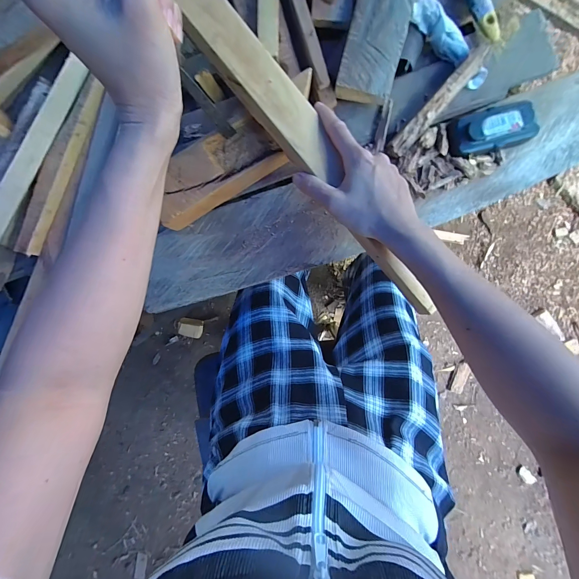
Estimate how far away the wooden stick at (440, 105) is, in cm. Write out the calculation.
Endpoints: (490, 44), (393, 152)
Actual size ~ 17.8 cm
Size in pixels = sqrt((490 - 393)**2 + (152 - 44)**2) = 145 px
Focal length ~ 290 px
Distance = focal length * actual size / size in pixels = 290 * 17.8 / 145 = 35.6 cm
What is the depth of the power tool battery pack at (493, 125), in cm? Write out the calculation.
Endpoints: (448, 141), (535, 117)
Actual size ~ 11.5 cm
Size in pixels = sqrt((535 - 448)**2 + (141 - 117)**2) = 90 px
Distance = focal length * actual size / size in pixels = 290 * 11.5 / 90 = 37.1 cm
